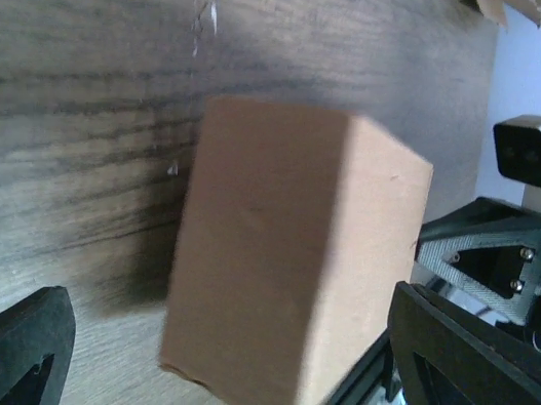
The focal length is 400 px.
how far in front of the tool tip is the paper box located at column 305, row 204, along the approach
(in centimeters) 1.6
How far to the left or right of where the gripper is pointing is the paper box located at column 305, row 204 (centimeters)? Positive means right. +1.9
